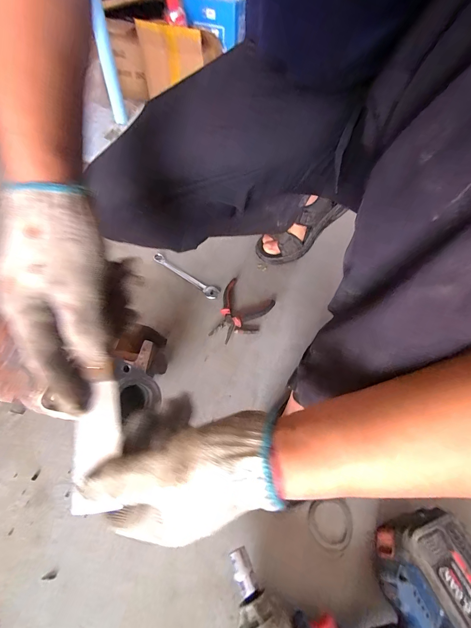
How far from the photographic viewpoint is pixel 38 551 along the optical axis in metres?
0.34

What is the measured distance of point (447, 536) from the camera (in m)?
0.31

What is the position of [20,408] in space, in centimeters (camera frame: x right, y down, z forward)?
(-26.7, 11.7, 35.2)

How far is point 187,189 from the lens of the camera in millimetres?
363

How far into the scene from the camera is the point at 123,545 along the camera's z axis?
348 millimetres

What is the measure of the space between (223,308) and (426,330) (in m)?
0.40

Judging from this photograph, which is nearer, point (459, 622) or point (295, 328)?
point (459, 622)

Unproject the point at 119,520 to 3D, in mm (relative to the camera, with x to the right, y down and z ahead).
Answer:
(-81, 146, 201)

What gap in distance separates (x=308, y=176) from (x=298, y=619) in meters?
0.50

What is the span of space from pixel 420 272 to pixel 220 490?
0.577 ft

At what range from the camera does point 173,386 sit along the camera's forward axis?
46.3 centimetres

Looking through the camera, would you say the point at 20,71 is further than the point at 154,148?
No

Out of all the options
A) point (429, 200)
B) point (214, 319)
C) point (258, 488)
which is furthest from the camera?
point (214, 319)

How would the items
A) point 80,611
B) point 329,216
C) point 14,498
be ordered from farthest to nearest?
point 329,216 > point 14,498 > point 80,611

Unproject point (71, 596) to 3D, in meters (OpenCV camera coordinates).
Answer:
(-0.184, 0.318, 0.320)

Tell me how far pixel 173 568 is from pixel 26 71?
49.3 cm

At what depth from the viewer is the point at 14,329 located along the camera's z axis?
19.5 centimetres

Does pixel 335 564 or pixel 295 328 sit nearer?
pixel 335 564

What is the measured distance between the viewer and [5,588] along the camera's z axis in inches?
12.59

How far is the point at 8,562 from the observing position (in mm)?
333

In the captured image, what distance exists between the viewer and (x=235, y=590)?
32.2 cm

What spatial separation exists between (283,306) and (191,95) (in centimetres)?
38.1

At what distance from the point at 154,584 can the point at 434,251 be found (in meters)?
0.44
